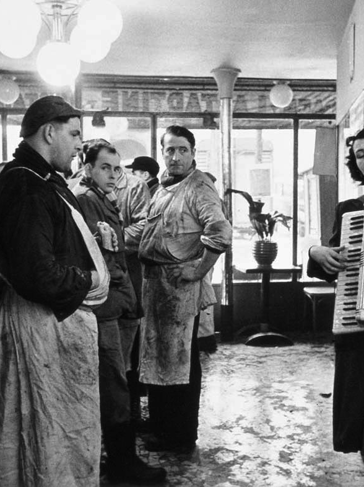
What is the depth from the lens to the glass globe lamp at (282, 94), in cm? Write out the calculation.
Edge pixels: (281, 83), (281, 109)
Actual span parallel to the image plane ~ 30.1 cm
Span in pixels = 109 - 83 = 26 px
Focal length ~ 620 px
Depth = focal length * actual span / span in pixels = 620 * 30.1 / 26 = 717.8 cm
